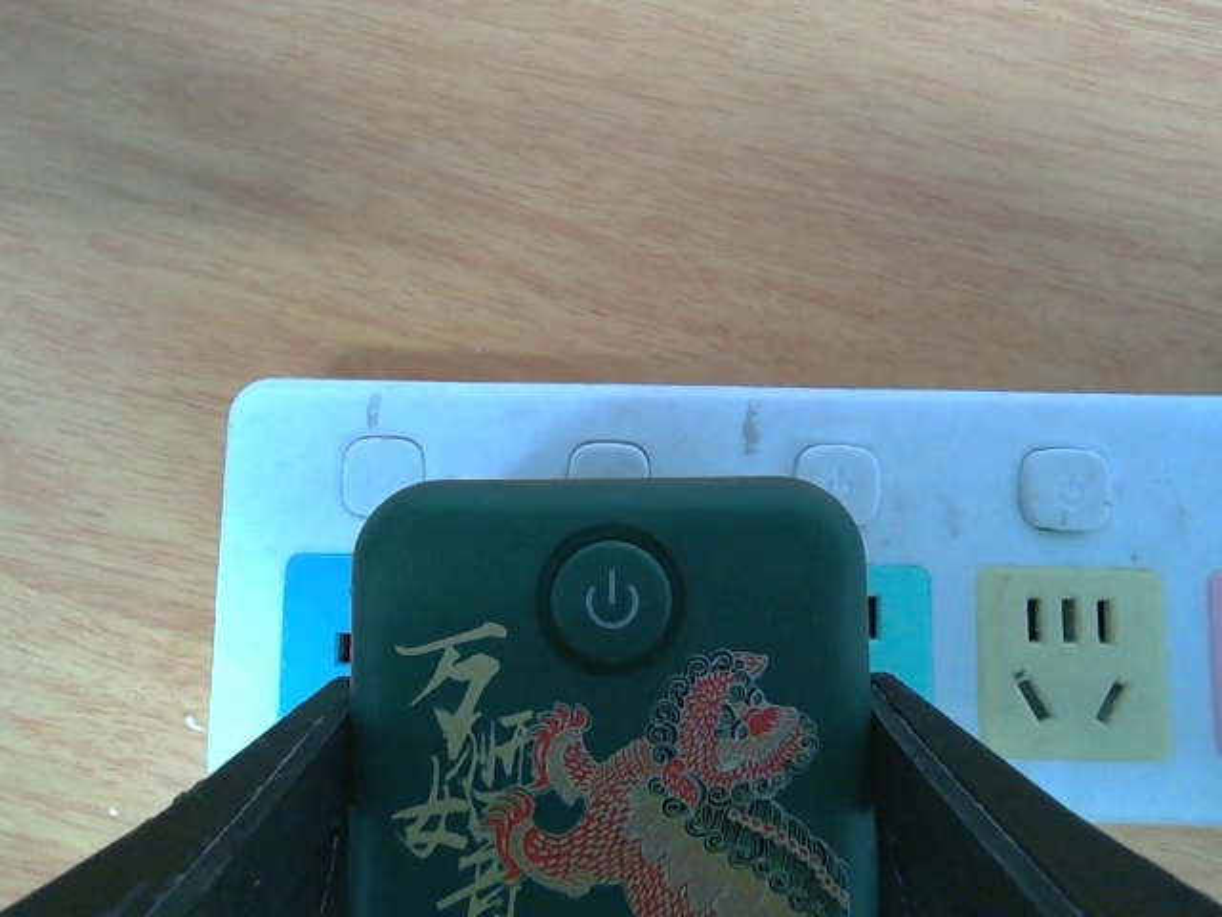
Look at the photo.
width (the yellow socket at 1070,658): 3 cm.
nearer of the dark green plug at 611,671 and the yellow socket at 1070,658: The dark green plug.
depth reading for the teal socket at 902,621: 13 cm.
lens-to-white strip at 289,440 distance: 14 cm.
